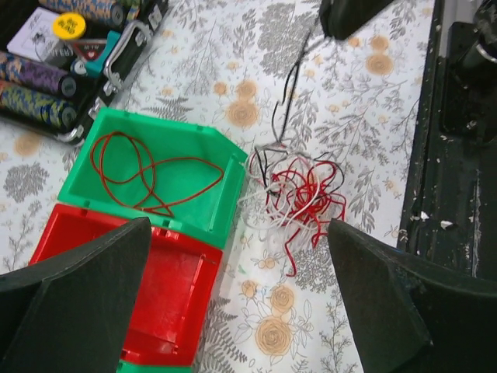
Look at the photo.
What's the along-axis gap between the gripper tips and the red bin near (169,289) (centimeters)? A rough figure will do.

6

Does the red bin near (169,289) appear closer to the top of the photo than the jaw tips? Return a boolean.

false

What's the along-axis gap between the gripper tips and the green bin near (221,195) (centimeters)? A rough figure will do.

13

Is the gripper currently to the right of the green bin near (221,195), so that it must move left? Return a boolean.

true

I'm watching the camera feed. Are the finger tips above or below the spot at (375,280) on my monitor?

above

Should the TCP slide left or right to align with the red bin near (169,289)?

left

